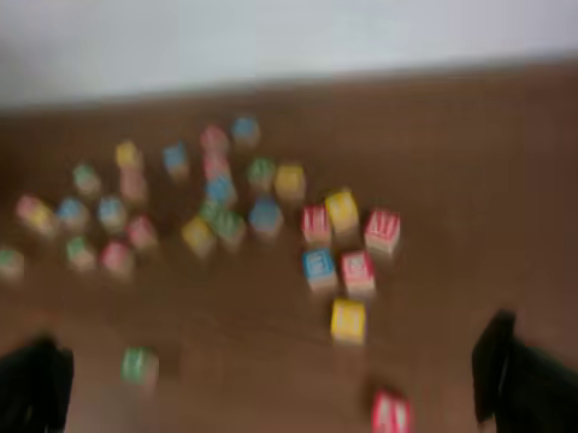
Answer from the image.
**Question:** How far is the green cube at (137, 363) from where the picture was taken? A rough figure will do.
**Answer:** It's roughly 43 centimetres from the lens.

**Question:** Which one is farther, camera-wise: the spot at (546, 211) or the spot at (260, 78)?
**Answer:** The spot at (260, 78), by depth.

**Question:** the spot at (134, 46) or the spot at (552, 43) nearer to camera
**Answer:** Pretty sure it's the spot at (552, 43).

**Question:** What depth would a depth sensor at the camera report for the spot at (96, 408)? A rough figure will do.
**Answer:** About 45 centimetres.

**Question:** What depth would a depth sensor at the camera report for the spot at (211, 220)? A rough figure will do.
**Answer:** 50 centimetres from the camera.

